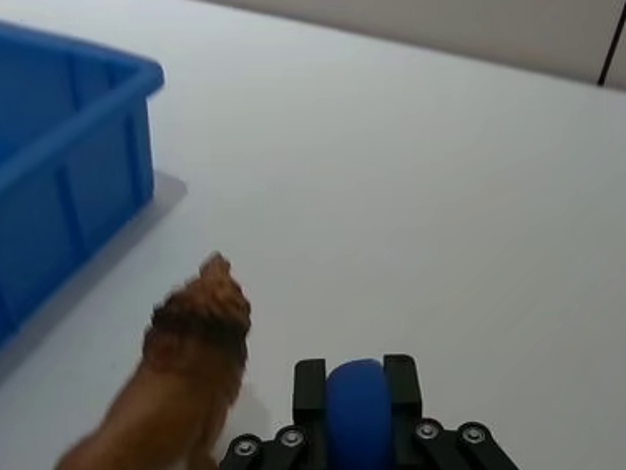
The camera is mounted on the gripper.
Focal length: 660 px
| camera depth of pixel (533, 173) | 15.5 inches |
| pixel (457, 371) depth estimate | 11.1 inches |
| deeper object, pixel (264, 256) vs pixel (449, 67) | Pixel (449, 67) |
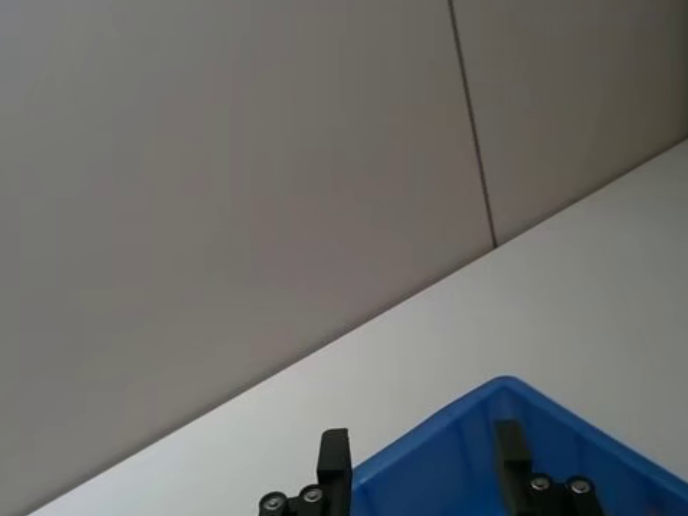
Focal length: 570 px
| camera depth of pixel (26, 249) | 18.2 inches |
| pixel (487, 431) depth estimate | 15.1 inches |
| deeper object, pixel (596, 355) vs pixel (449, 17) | Pixel (449, 17) |
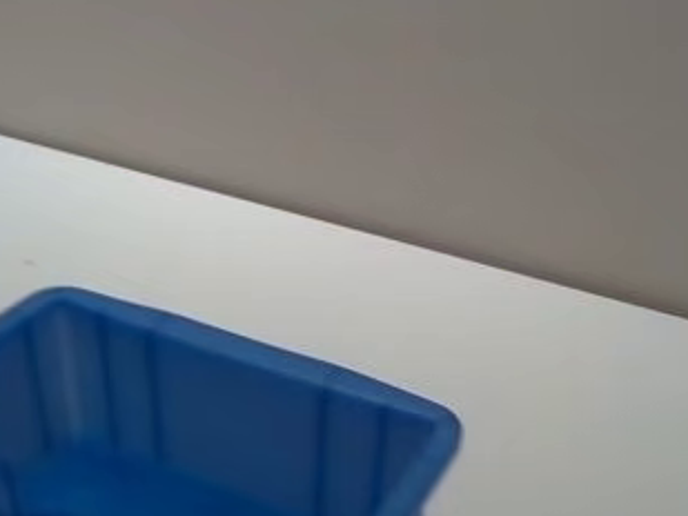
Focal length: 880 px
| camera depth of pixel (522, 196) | 21.2 inches |
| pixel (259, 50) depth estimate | 22.4 inches |
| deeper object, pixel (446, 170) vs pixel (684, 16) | Pixel (446, 170) |
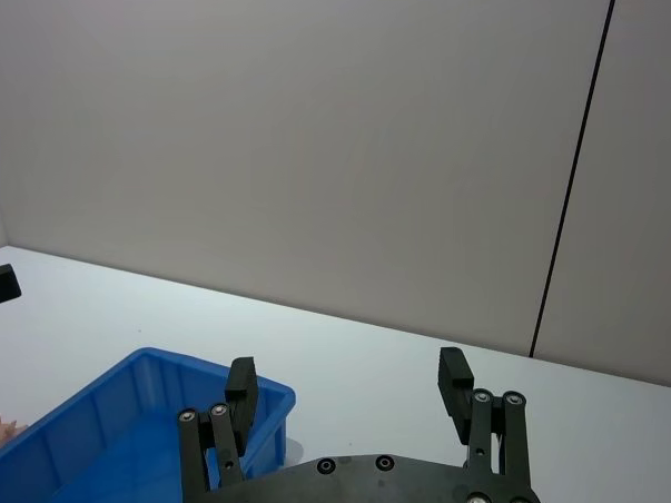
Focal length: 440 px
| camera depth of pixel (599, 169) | 18.8 inches |
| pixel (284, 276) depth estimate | 26.4 inches |
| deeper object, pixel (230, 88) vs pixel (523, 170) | Pixel (230, 88) |
